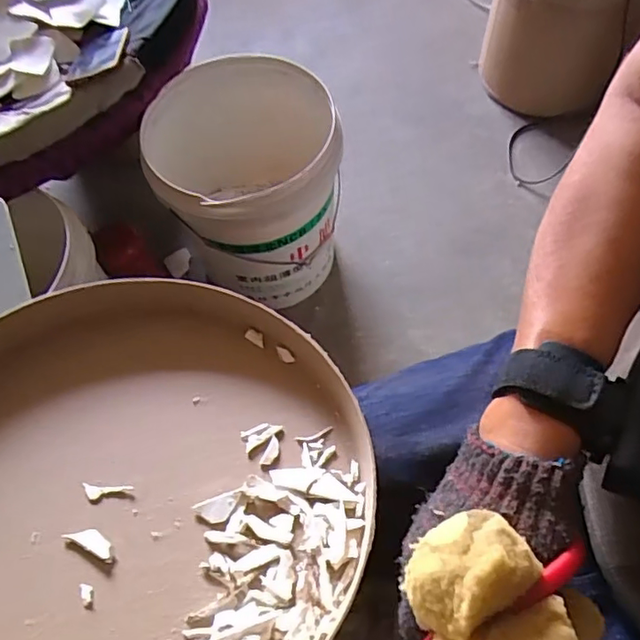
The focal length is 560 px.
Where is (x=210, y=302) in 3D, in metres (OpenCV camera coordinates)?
(-0.087, -0.014, 0.447)

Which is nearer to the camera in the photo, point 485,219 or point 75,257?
point 75,257

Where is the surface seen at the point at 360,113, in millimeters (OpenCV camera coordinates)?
(85, -438, 1190)

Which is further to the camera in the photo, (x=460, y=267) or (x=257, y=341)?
(x=460, y=267)

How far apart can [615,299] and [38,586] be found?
0.363 m

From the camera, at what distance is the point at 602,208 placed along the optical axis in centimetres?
28.6

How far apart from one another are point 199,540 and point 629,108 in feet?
1.155

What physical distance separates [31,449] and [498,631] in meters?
0.311

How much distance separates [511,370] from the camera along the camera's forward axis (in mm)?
290

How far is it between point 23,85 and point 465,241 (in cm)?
77.1

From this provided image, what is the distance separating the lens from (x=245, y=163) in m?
1.041

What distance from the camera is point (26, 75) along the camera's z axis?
0.805m

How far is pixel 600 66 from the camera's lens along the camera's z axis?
101.4 cm

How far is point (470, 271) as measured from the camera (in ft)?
3.411

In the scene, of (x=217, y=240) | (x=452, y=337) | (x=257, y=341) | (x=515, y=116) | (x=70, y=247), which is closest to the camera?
(x=257, y=341)

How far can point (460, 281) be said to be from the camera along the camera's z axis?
103.7 cm

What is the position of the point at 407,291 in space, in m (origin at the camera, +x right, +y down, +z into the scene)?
(0.164, -0.054, 1.046)

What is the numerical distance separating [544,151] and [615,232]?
35.68 inches

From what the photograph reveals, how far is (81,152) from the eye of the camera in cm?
81.3

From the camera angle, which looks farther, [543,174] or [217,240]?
[543,174]

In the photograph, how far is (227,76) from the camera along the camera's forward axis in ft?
2.853

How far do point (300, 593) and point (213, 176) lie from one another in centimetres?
84.5

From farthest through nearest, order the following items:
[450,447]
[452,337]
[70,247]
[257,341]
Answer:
[452,337]
[70,247]
[257,341]
[450,447]
